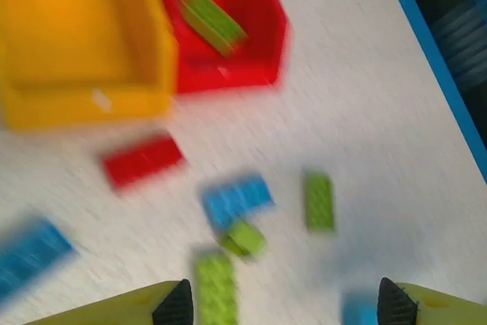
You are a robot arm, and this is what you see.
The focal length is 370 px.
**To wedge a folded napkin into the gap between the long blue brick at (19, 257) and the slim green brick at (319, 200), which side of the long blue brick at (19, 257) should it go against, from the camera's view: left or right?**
right

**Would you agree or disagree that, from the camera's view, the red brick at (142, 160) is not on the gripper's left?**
disagree

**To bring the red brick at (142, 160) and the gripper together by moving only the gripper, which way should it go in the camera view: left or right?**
left

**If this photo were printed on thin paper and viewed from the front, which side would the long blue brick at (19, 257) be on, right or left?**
left

